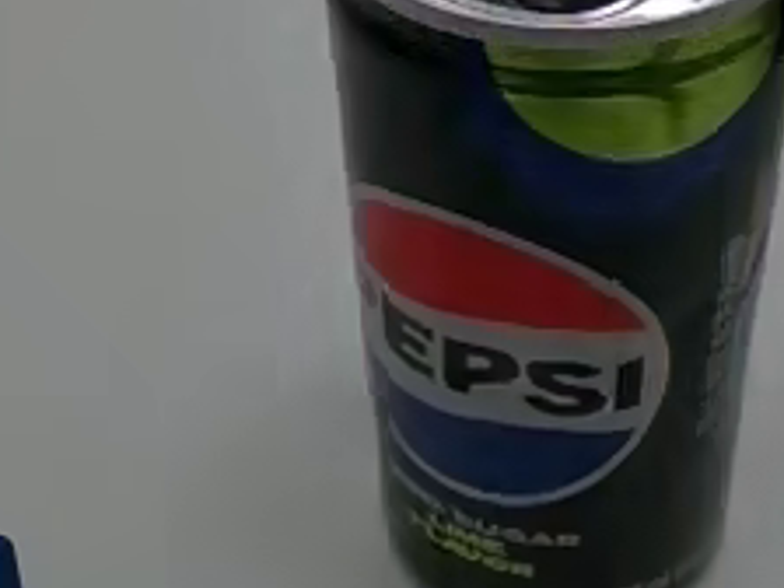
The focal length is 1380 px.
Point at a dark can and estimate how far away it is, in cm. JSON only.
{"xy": [572, 215], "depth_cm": 13.9}
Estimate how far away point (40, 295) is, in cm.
24.7
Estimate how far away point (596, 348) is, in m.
0.152
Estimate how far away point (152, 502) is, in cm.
21.3
